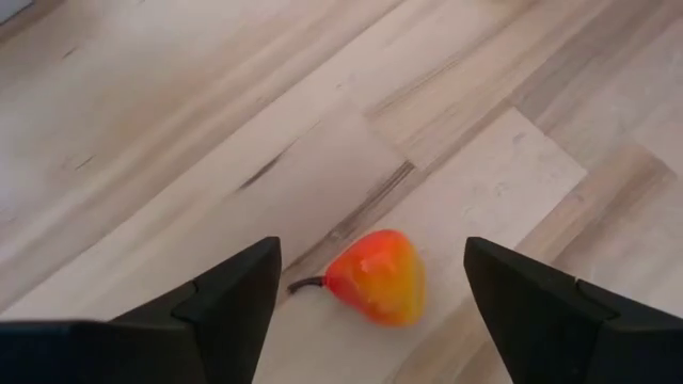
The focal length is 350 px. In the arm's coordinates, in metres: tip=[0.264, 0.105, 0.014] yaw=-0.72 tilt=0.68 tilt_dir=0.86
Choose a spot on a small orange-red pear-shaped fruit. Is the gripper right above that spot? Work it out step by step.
Small orange-red pear-shaped fruit: at (375, 277)
Where the gripper would land: (376, 255)
Offset right in the picture ≈ 0.000 m
Offset up in the picture ≈ -0.007 m
Picture right, in the arm's axes = (cos(yaw), sin(yaw)) = (cos(-0.72), sin(-0.72)) = (0.752, -0.659)
Picture up, in the arm's axes = (-sin(yaw), cos(yaw)) = (0.659, 0.752)
Move = offset right × picture right + offset up × picture up = 0.000 × (0.752, -0.659) + (-0.007) × (0.659, 0.752) = (-0.005, -0.005) m
Target = tip + move = (0.264, 0.105) + (-0.005, -0.005) = (0.259, 0.100) m
Length of the move = √((-0.005)² + (-0.005)²) = 0.007 m
Lined up (within 0.02 m)? 0.007 < 0.02, so yes
